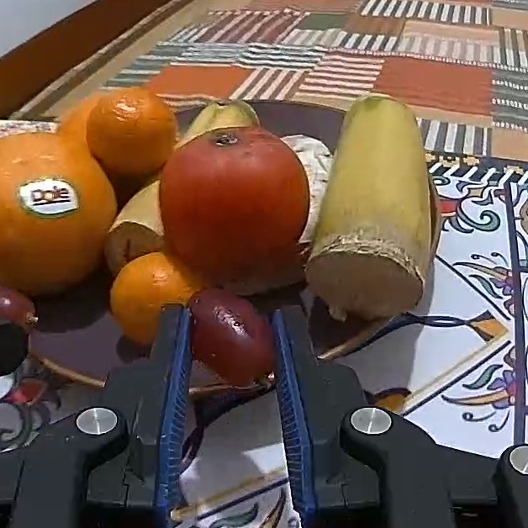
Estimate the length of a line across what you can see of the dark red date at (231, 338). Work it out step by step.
Physical span: about 2.4 cm
Edge pixels: (228, 292), (235, 386)
Span in pixels = sqrt((235 - 228)^2 + (386 - 292)^2) = 94 px
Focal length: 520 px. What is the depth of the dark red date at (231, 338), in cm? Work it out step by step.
Depth = focal length * physical span / span in pixels = 520 * 2.4 / 94 = 13.3 cm
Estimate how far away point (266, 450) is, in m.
0.151
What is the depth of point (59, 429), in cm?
7.5
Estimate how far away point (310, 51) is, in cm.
90.3
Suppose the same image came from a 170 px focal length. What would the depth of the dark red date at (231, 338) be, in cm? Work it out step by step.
Depth = focal length * physical span / span in pixels = 170 * 2.4 / 94 = 4.3 cm
